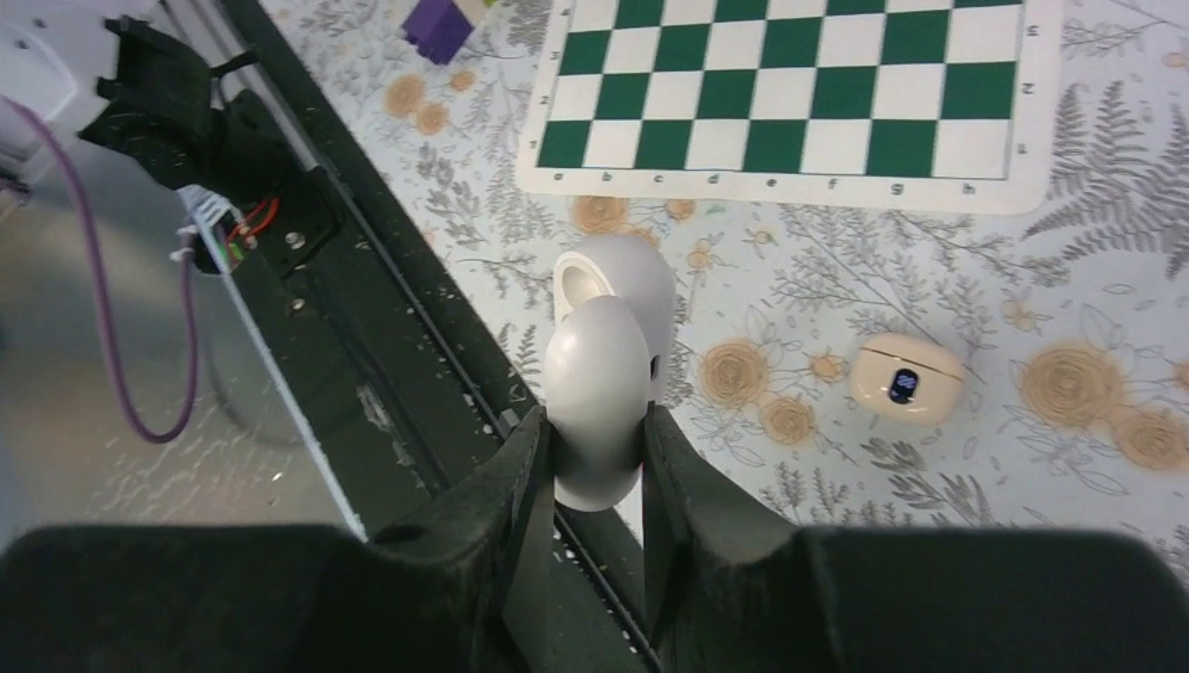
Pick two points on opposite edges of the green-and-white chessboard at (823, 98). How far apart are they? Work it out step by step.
True size ≈ 33.3 cm
Edges: (535, 86), (1054, 108)
Size in the image = √((1054 − 535)² + (108 − 86)²) = 519 px
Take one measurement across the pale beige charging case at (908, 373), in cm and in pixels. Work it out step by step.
True size ≈ 4.3 cm
Edges: (893, 418), (919, 341)
Size in the image = √((919 − 893)² + (418 − 341)²) = 81 px
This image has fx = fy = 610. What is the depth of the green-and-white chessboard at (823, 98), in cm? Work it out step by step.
Distance = focal length × true size / size in the image = 610 × 33.3 / 519 = 39.1 cm
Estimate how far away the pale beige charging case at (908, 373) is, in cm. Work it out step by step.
Distance = focal length × true size / size in the image = 610 × 4.3 / 81 = 32.4 cm
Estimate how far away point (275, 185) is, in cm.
50.8
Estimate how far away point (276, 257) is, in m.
0.502
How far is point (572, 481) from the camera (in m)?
0.137
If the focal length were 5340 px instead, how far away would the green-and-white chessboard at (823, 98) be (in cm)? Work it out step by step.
Distance = focal length × true size / size in the image = 5340 × 33.3 / 519 = 342.6 cm
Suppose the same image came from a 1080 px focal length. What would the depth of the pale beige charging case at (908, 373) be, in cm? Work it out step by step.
Distance = focal length × true size / size in the image = 1080 × 4.3 / 81 = 57.3 cm
